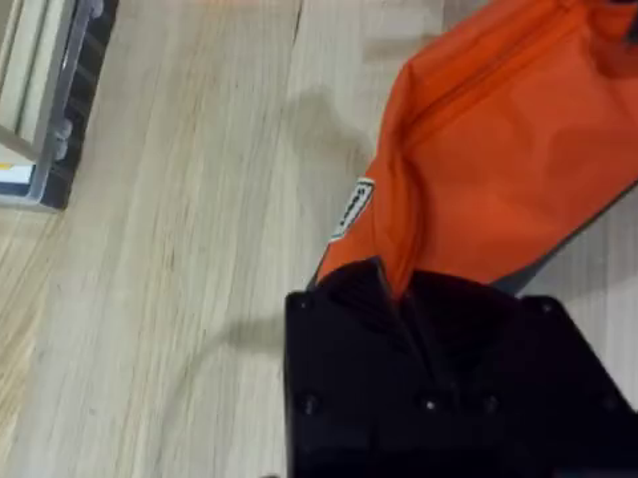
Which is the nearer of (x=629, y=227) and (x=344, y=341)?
(x=344, y=341)

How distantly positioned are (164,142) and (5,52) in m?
0.105

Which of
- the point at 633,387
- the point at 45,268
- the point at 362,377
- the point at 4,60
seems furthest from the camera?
the point at 45,268

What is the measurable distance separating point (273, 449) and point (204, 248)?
12.2cm

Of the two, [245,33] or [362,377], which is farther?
[245,33]

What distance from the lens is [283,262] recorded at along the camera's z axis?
0.285 m

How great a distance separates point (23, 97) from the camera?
10.98 inches

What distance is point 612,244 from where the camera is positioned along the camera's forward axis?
265mm

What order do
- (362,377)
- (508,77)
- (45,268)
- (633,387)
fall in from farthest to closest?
(45,268) > (633,387) > (508,77) > (362,377)

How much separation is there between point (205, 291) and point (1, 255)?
0.495 feet

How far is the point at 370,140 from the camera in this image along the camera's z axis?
0.969ft

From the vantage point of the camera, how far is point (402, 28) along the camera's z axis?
12.18 inches

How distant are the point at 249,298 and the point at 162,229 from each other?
2.89 inches

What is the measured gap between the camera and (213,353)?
0.913ft

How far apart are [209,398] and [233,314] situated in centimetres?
5.0

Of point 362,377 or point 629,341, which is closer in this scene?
point 362,377

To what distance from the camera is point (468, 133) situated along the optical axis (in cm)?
21.9

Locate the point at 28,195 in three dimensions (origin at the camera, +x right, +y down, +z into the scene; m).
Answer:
(-0.180, -0.027, 0.285)

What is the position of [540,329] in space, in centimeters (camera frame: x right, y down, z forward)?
(5.7, 2.4, 13.0)

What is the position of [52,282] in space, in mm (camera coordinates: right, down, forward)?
(-175, 28, 303)

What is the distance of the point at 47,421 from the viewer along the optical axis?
282 millimetres

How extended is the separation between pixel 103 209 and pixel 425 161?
0.695ft

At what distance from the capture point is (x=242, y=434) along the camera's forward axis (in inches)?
10.47
